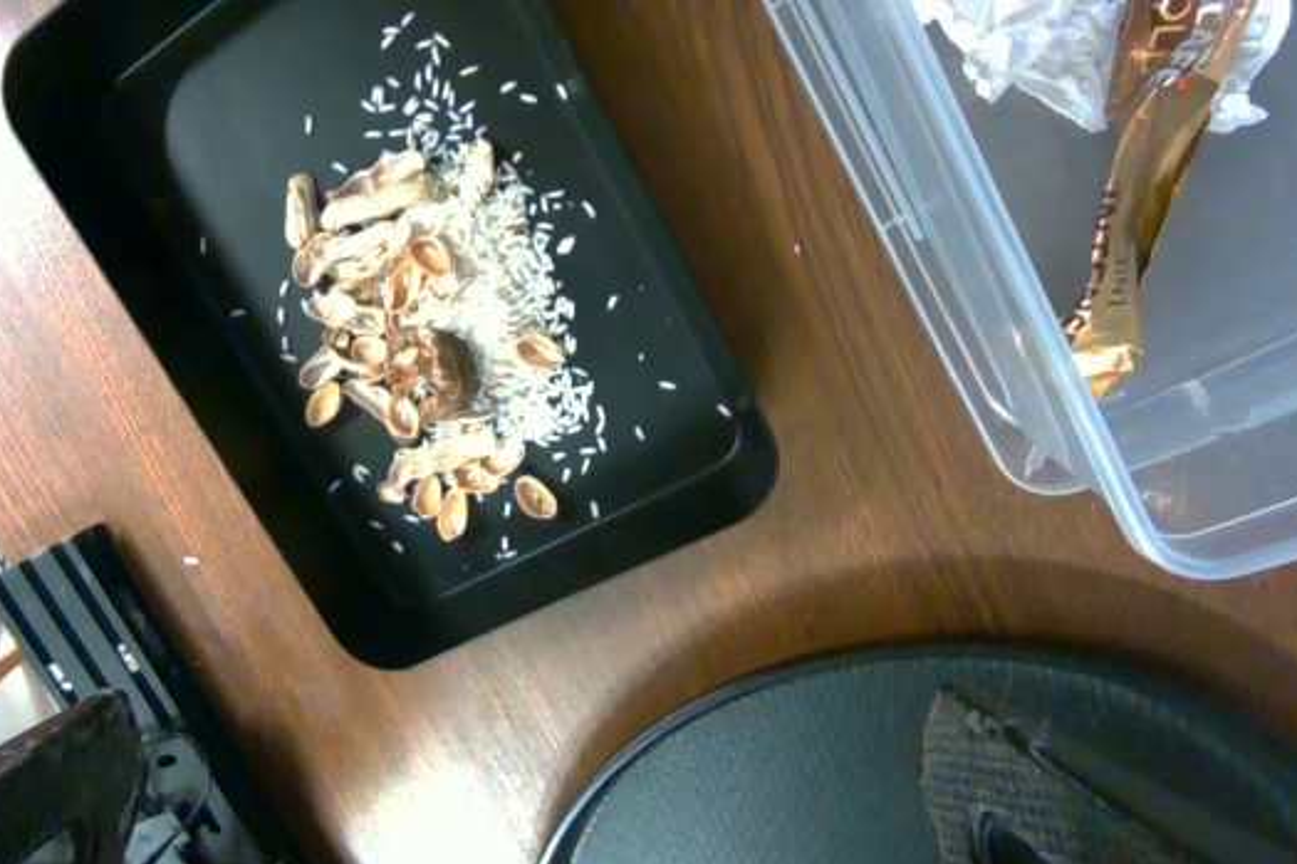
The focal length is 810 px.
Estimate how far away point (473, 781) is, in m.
0.379
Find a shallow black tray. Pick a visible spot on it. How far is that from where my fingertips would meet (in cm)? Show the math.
Where the fingertips would meet: pixel (530, 730), depth ~ 9.5 cm
Shallow black tray: pixel (167, 90), depth ~ 31.3 cm
Ahead = object depth - fingertip depth = 31.3 - 9.5 = 21.8 cm
Right of the fingertips ~ -14.5 cm
Down from the fingertips ~ -17.3 cm
Total distance = sqrt(ahead**2 + right**2 + down**2) = sqrt(21.8**2 + (-14.5)**2 + (-17.3)**2) = 31.4 cm
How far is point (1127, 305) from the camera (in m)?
0.251
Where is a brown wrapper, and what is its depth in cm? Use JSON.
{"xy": [1157, 134], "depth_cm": 23.6}
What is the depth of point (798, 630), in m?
0.333
